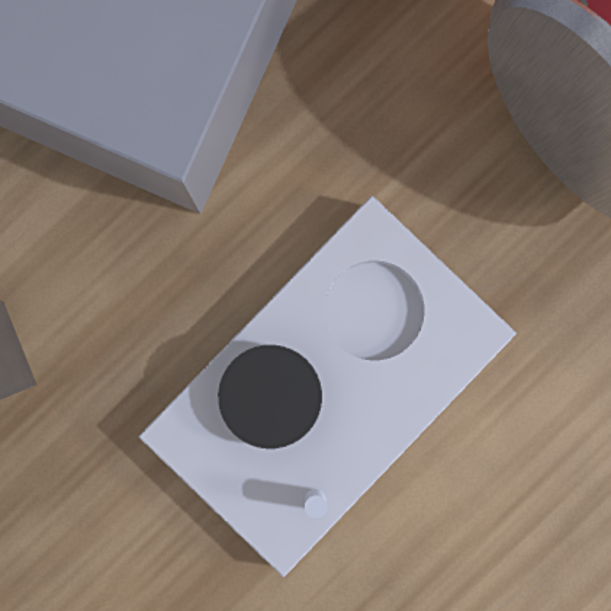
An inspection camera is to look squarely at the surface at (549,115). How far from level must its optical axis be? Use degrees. about 0 deg
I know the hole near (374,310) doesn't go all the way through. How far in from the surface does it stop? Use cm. about 0.5 centimeters
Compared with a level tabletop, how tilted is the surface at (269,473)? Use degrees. about 0 deg
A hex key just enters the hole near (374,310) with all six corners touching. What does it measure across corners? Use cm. about 3.2 centimeters
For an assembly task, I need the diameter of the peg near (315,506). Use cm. about 0.7 centimeters
